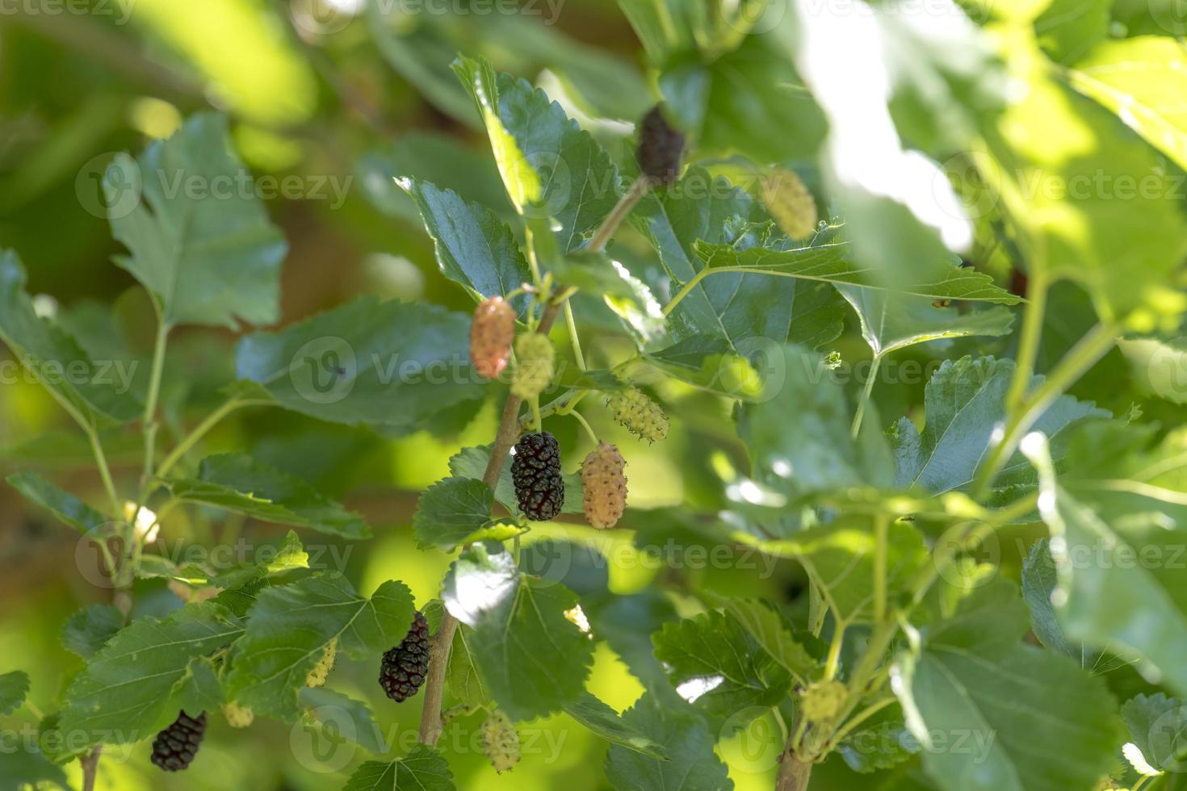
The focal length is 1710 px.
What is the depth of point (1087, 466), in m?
0.37
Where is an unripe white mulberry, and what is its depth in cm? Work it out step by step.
Pixel: (604, 487)
Opposite edges: (603, 529), (604, 442)
Size in the image = sqrt((604 - 603)^2 + (529 - 442)^2) = 87 px
Physical size ≈ 2.2 cm
Depth = focal length * physical size / size in the image = 1710 * 2.2 / 87 = 43.2 cm
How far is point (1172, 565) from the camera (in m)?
0.36
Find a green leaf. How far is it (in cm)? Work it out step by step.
Pixel: (857, 274)
Opposite edges: (696, 250), (1021, 300)
Size in the image = sqrt((1021 - 696)^2 + (300 - 250)^2) = 329 px
Physical size ≈ 8.3 cm
Depth = focal length * physical size / size in the image = 1710 * 8.3 / 329 = 43.1 cm
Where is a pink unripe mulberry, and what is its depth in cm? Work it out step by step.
Pixel: (492, 336)
Opposite edges: (487, 378), (497, 297)
Size in the image = sqrt((497 - 487)^2 + (378 - 297)^2) = 82 px
Physical size ≈ 2.0 cm
Depth = focal length * physical size / size in the image = 1710 * 2.0 / 82 = 41.7 cm
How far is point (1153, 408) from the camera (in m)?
0.58
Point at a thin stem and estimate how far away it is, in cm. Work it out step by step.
Pixel: (449, 621)
Opposite edges: (421, 742), (548, 305)
Size in the image = sqrt((548 - 421)^2 + (742 - 305)^2) = 455 px
Physical size ≈ 11.9 cm
Depth = focal length * physical size / size in the image = 1710 * 11.9 / 455 = 44.7 cm
